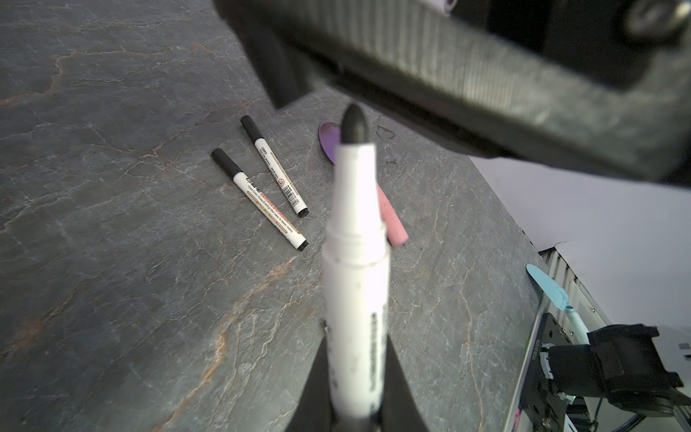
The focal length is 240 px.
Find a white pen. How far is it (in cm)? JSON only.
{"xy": [353, 378], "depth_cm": 5.3}
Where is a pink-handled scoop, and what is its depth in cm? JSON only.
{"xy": [394, 224], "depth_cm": 32.7}
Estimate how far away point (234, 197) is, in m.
0.26
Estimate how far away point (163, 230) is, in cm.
21.5
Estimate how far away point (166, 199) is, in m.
0.23
